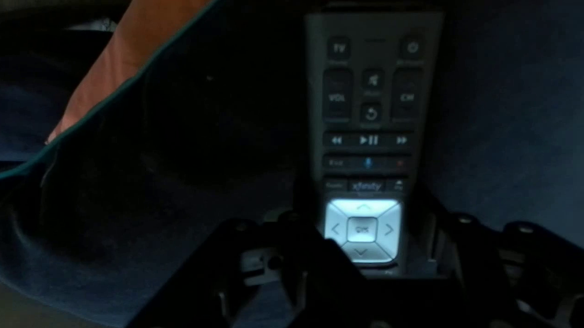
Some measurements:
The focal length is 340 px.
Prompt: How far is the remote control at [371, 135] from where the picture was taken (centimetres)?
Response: Around 14.1 cm.

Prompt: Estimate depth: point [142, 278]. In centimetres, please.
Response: The depth is 18.6 cm.

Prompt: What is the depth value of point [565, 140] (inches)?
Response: Estimated at 6.6 in.

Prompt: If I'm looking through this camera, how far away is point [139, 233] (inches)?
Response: Somewhere near 7.1 in.

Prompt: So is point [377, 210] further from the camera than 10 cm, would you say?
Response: yes

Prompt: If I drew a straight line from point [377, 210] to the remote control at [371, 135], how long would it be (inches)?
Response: About 1.4 in.

